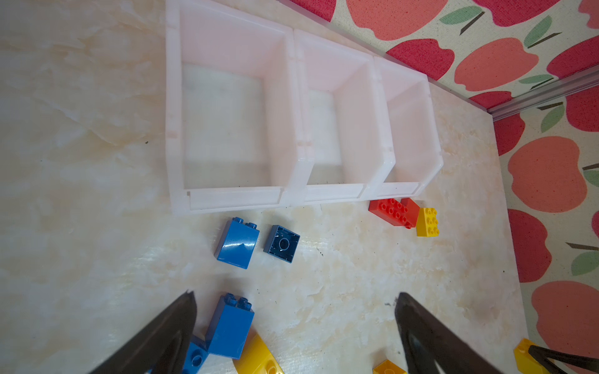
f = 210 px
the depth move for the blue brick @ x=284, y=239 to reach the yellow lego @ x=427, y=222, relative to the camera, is farther
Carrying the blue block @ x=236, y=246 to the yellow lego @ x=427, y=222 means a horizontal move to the right in the frame.
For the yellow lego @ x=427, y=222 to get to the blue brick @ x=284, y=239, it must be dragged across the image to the left.
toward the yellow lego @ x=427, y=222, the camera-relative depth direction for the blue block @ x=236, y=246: farther
